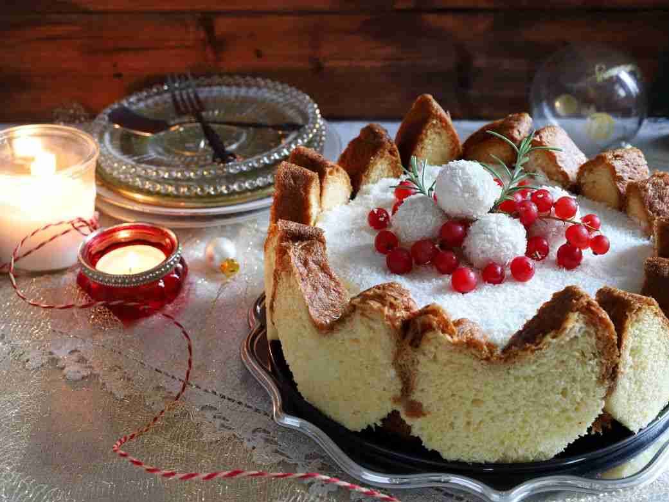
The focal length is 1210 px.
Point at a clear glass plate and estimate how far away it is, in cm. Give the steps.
Position in the image: (189, 145)
Opposite edges: (99, 161), (319, 115)
Apparent size = √((319 - 99)² + (161 - 115)²) = 225 px
Physical size ≈ 18.9 cm
Depth = focal length · physical size / apparent size = 1210 · 18.9 / 225 = 101.6 cm
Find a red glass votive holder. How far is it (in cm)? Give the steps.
Position in the image: (133, 283)
Opposite edges: (80, 263), (186, 274)
Apparent size = √((186 - 80)² + (274 - 263)²) = 107 px
Physical size ≈ 7.6 cm
Depth = focal length · physical size / apparent size = 1210 · 7.6 / 107 = 85.9 cm
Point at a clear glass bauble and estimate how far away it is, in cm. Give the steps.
Position in the image: (590, 96)
Opposite edges: (536, 73), (644, 118)
Apparent size = √((644 - 536)² + (118 - 73)²) = 117 px
Physical size ≈ 9.9 cm
Depth = focal length · physical size / apparent size = 1210 · 9.9 / 117 = 102.4 cm
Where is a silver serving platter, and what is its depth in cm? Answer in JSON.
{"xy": [639, 472], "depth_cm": 69.0}
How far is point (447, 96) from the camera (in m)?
1.17
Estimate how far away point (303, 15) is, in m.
1.10
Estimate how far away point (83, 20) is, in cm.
111.2
